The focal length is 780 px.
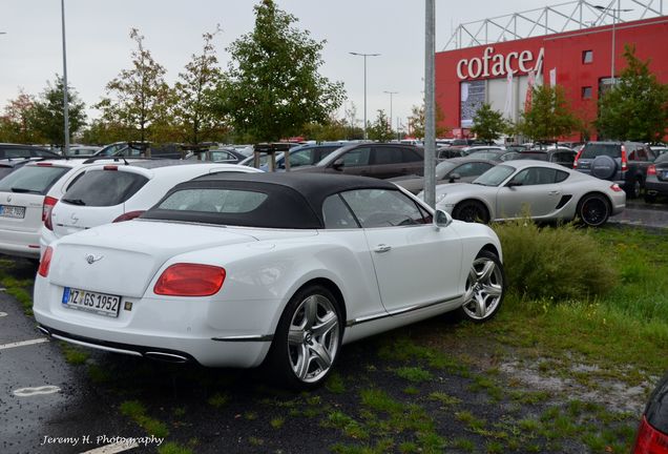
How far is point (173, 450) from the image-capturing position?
4.34 meters

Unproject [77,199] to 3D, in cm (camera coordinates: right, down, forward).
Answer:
(-281, -30, 858)

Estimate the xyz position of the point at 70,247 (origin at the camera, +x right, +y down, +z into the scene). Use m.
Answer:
(-1.82, 0.14, 5.41)

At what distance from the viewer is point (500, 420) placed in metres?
4.89

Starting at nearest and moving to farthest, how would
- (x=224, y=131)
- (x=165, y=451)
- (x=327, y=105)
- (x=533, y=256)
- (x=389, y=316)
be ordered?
(x=165, y=451) → (x=389, y=316) → (x=533, y=256) → (x=327, y=105) → (x=224, y=131)

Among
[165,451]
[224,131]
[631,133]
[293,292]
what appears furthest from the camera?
[631,133]

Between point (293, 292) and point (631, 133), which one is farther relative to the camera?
point (631, 133)

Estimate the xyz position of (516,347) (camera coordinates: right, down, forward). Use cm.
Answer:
(156, 103, 671)

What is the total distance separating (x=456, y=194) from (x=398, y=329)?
8.03 meters

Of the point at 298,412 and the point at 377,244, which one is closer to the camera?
the point at 298,412

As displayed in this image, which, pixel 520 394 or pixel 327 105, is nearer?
pixel 520 394

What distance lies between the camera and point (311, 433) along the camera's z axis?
464cm

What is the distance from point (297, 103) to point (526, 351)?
1264 cm

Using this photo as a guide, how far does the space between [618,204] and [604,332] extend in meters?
9.86

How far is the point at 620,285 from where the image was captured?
967 cm

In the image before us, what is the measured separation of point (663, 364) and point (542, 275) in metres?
2.59

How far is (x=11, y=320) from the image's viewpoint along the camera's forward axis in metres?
7.73

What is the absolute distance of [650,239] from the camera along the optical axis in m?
14.1

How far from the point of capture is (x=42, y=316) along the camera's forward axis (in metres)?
5.39

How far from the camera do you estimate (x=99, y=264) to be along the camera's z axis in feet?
16.9

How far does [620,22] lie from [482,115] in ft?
51.6

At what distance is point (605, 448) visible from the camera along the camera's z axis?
4473 mm

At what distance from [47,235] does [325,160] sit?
976 centimetres
